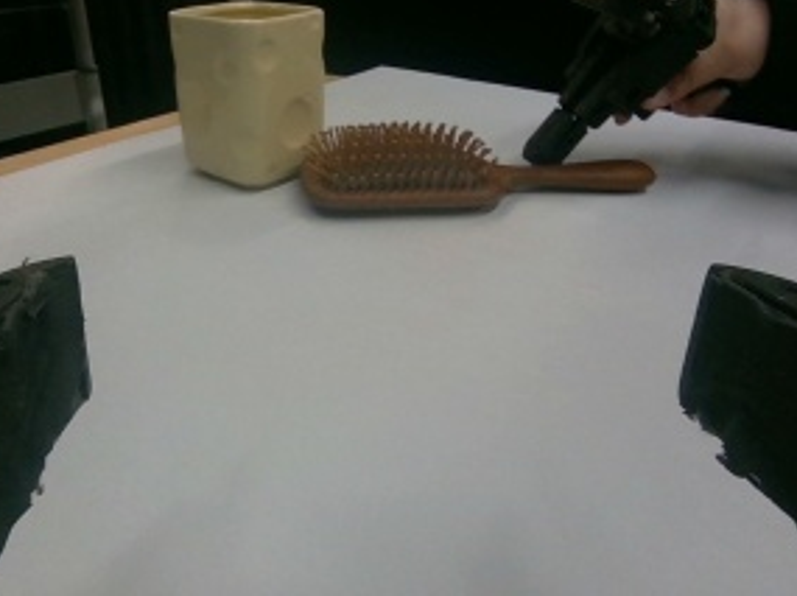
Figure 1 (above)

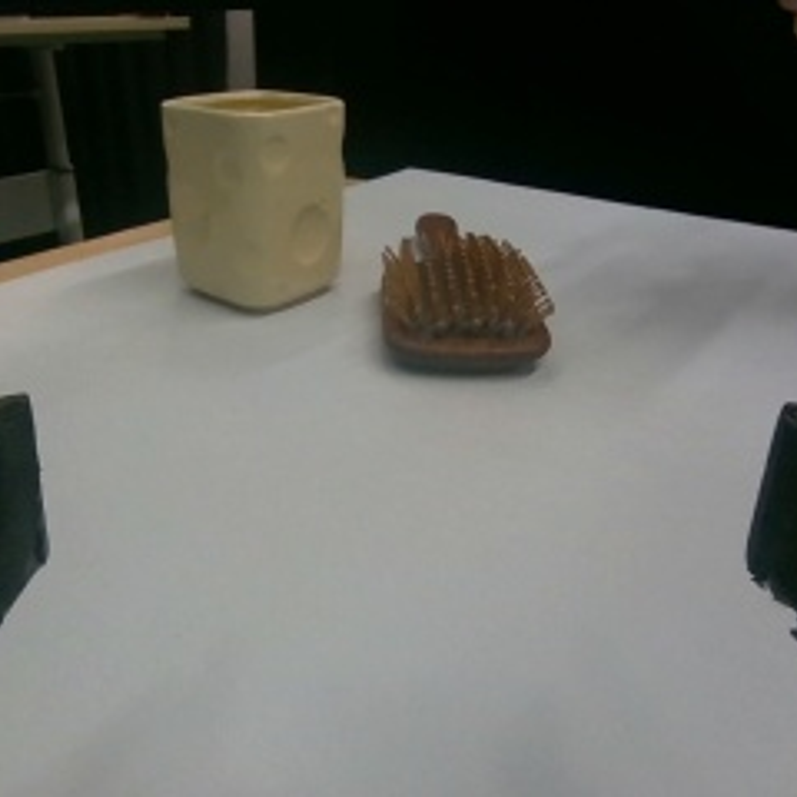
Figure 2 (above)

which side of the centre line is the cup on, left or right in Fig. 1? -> Left
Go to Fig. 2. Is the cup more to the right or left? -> Left
